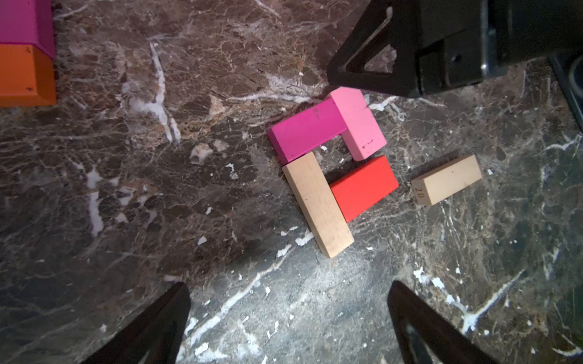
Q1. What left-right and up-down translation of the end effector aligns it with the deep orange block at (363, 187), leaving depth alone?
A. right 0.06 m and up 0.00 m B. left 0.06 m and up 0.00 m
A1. A. right 0.06 m and up 0.00 m

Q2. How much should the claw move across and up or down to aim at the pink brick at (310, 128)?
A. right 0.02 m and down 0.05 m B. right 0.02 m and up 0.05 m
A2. B. right 0.02 m and up 0.05 m

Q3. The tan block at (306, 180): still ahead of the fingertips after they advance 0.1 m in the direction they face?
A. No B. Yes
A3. A. No

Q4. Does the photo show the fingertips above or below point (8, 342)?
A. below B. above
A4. B. above

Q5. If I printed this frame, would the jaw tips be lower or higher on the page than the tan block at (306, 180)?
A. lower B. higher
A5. A. lower

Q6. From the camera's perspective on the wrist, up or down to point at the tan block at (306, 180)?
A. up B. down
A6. A. up

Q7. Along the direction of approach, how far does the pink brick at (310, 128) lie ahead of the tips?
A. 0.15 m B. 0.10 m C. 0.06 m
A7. B. 0.10 m

